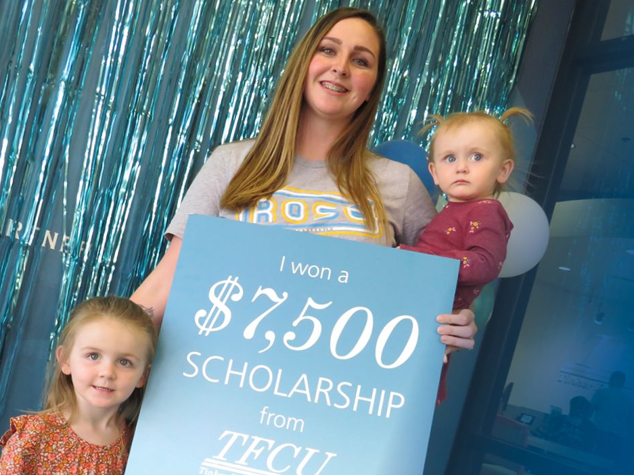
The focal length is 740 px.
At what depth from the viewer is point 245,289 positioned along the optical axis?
1.37 m

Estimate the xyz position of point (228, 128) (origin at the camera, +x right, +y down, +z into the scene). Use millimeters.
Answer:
(-301, -372, 2525)

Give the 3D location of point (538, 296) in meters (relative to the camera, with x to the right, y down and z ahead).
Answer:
(0.97, 0.26, 3.21)

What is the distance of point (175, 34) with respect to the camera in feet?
7.87

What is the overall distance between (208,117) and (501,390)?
177cm

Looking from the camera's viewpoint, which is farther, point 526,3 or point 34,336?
point 526,3

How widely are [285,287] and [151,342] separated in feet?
0.88

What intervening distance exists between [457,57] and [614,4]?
0.81 meters

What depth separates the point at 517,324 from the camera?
10.7ft

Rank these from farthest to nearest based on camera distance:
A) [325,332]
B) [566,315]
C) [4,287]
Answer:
1. [566,315]
2. [4,287]
3. [325,332]

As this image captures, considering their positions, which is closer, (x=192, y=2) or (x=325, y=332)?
(x=325, y=332)

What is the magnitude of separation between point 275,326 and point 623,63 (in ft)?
8.23

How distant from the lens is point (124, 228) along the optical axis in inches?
92.2

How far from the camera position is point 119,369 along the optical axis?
1353 mm

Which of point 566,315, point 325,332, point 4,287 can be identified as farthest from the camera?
point 566,315

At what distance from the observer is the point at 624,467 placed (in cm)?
255

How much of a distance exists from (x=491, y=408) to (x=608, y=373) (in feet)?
2.19

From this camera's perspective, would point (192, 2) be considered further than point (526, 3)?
No

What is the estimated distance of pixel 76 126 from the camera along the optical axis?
2221 millimetres

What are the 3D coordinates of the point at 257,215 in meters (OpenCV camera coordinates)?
(-0.13, -0.05, 1.57)

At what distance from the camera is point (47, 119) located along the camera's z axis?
216 centimetres

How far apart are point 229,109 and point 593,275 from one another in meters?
1.59

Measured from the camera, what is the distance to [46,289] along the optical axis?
223 centimetres
